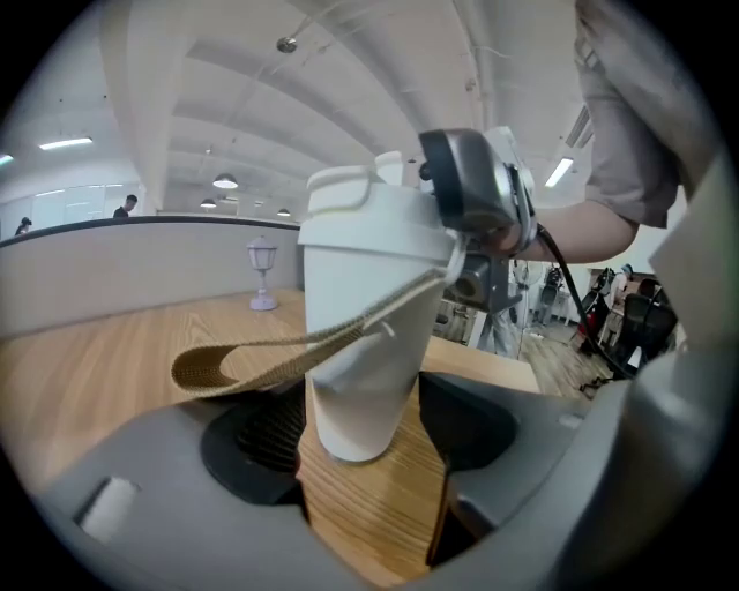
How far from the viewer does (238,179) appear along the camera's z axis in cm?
466.8

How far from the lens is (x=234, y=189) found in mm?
4622

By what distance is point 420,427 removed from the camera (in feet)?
0.510

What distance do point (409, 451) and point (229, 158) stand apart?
21.295 ft

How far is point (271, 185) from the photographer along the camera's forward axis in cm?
552.9

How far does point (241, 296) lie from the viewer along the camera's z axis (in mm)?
507

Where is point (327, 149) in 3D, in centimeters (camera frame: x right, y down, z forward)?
(-107.2, -399.5, 400.1)

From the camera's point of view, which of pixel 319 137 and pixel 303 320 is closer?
pixel 303 320

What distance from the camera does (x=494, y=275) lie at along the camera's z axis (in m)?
0.119

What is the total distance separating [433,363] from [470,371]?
66mm

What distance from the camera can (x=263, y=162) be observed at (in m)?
4.052

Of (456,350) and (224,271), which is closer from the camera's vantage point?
(456,350)

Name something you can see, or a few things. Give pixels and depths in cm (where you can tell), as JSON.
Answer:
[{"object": "woven strap", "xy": [231, 364], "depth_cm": 20.9}, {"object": "white tapered plastic bottle", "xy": [360, 395]}]

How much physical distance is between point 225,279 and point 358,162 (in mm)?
5850

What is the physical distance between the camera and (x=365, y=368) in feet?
0.224

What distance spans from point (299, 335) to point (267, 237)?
469 millimetres

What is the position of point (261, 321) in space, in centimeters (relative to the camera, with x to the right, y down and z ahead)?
(-23.7, 6.7, 35.9)

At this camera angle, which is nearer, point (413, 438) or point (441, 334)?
point (413, 438)
